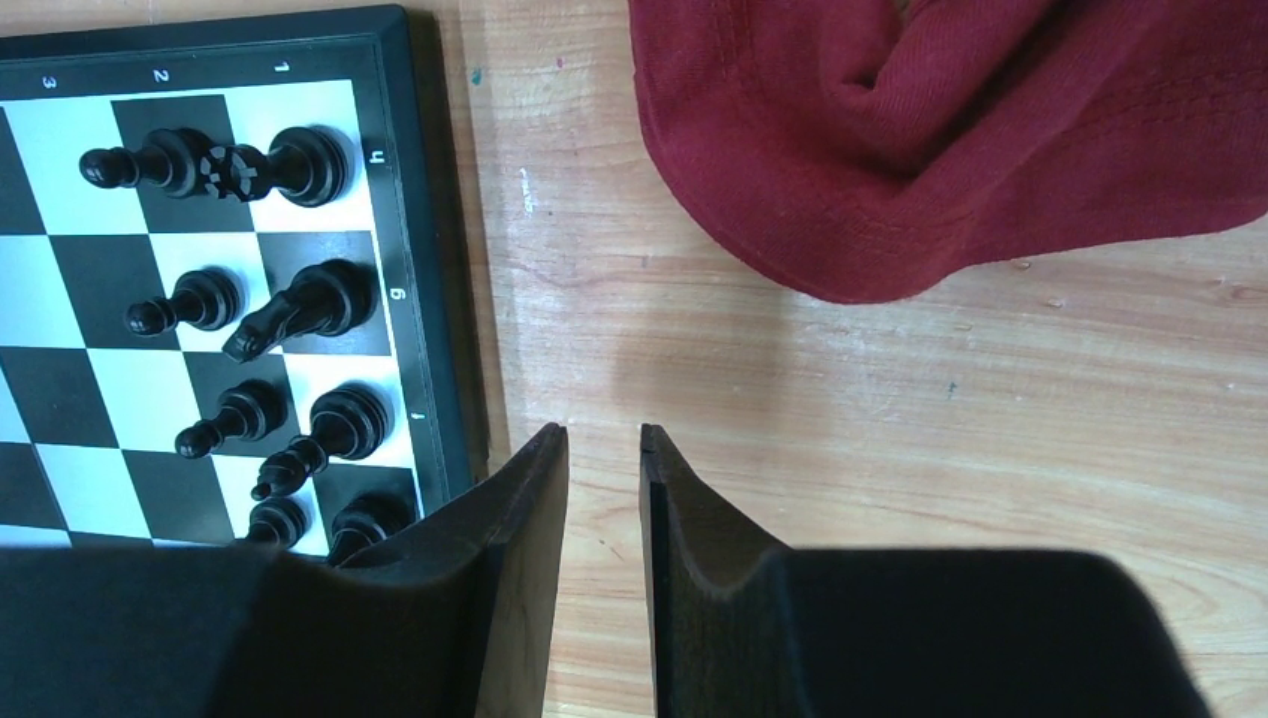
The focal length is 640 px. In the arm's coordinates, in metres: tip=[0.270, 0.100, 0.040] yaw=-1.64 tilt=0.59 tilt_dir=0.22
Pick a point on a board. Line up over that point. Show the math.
Board: at (108, 388)
Spot straight below the gripper: (623, 401)
Offset right in the picture ≈ -0.146 m
Offset up in the picture ≈ 0.001 m
Picture right, in the arm's axes = (cos(yaw), sin(yaw)) = (cos(-1.64), sin(-1.64)) = (-0.069, -0.998)
Picture up, in the arm's axes = (-sin(yaw), cos(yaw)) = (0.998, -0.069)
Move = offset right × picture right + offset up × picture up = -0.146 × (-0.069, -0.998) + 0.001 × (0.998, -0.069) = (0.011, 0.146) m
Target = tip + move = (0.270, 0.100) + (0.011, 0.146) = (0.281, 0.246) m
Distance to move = √(0.011² + 0.146²) = 0.146 m
Lined up before moving (within 0.02 m)? 0.146 ≥ 0.02, so no
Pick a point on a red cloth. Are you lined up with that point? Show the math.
Red cloth: at (887, 153)
Spot straight below the gripper: (623, 401)
Offset right in the picture ≈ 0.054 m
Offset up in the picture ≈ 0.064 m
Picture right, in the arm's axes = (cos(yaw), sin(yaw)) = (cos(-1.64), sin(-1.64)) = (-0.069, -0.998)
Picture up, in the arm's axes = (-sin(yaw), cos(yaw)) = (0.998, -0.069)
Move = offset right × picture right + offset up × picture up = 0.054 × (-0.069, -0.998) + 0.064 × (0.998, -0.069) = (0.060, -0.058) m
Target = tip + move = (0.270, 0.100) + (0.060, -0.058) = (0.330, 0.042) m
Distance to move = √(0.060² + (-0.058)²) = 0.083 m
Lined up (within 0.02 m)? 0.083 ≥ 0.02, so no
